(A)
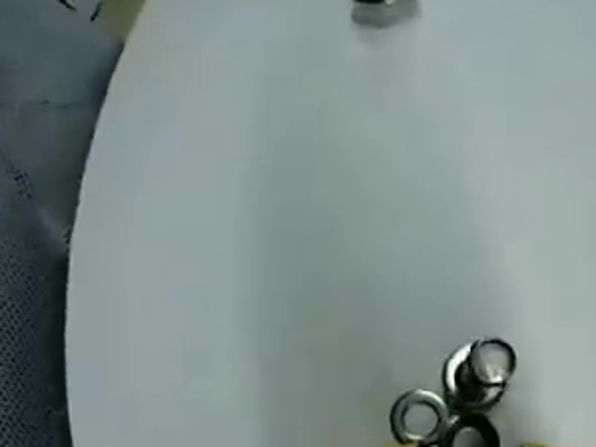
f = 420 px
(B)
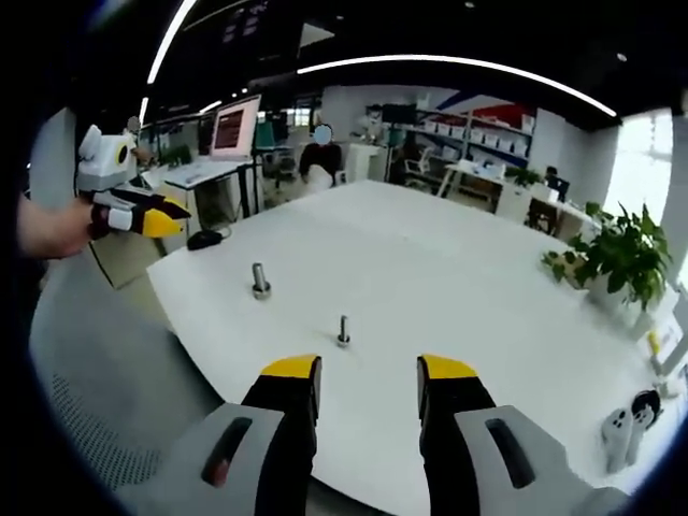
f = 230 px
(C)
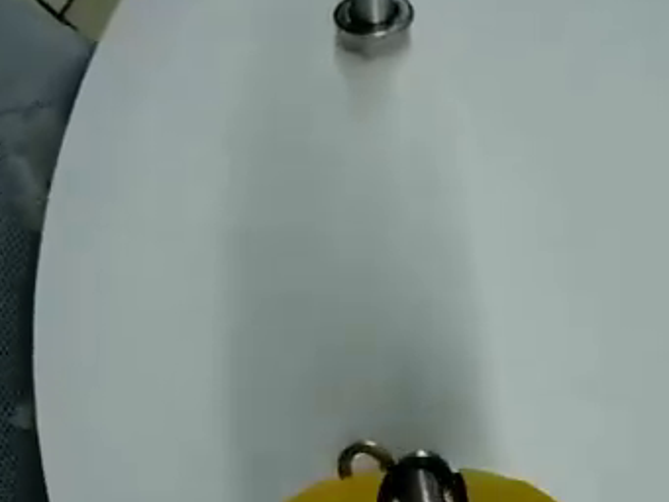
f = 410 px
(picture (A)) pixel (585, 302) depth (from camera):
11 centimeters.
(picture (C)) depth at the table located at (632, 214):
14 centimeters.
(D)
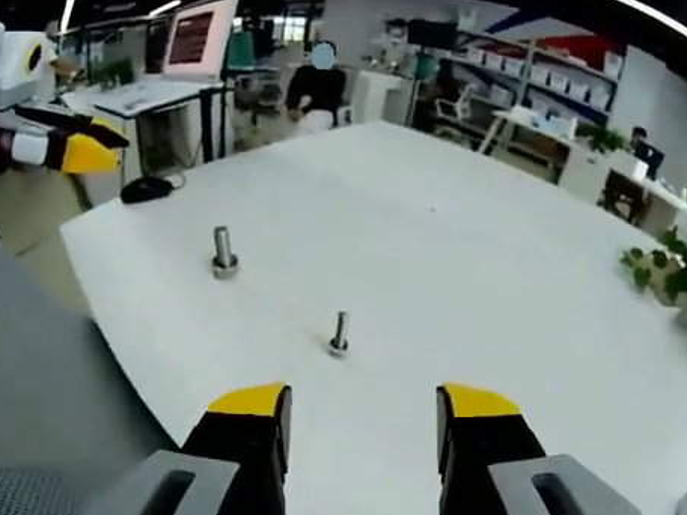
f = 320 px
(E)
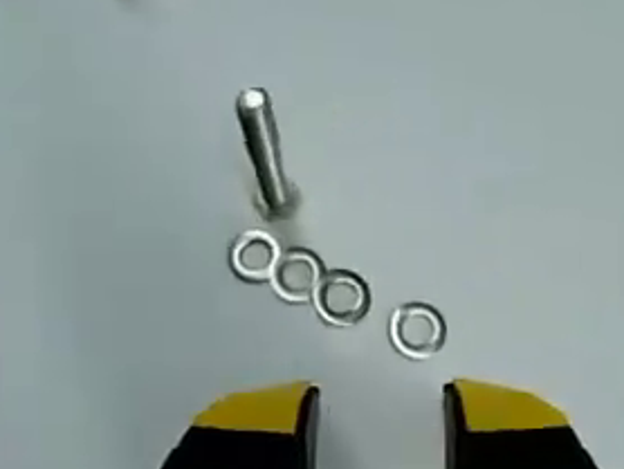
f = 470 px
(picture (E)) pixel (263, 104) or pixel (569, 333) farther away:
Pixel (569, 333).
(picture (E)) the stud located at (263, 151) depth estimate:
13 centimeters.
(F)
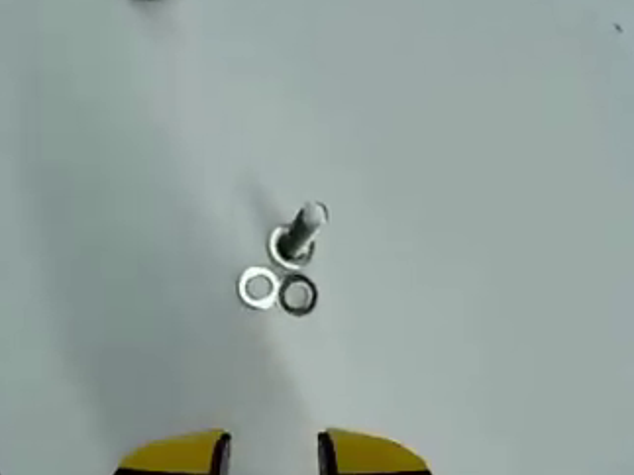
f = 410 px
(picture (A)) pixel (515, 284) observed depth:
12 centimeters.
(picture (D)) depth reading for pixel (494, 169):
92 centimeters.
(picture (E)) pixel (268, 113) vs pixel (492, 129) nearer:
Pixel (268, 113).
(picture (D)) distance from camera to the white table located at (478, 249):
52 centimeters.
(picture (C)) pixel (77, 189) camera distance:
19 centimeters.
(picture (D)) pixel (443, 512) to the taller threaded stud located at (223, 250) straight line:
37 centimeters.
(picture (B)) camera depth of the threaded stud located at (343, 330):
31 centimeters.
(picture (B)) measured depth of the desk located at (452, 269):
53 centimeters.
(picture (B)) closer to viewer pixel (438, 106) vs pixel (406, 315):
Pixel (406, 315).
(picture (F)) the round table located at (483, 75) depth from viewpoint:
23 centimeters.
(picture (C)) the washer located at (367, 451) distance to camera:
13 centimeters.
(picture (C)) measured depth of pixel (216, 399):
14 centimeters.
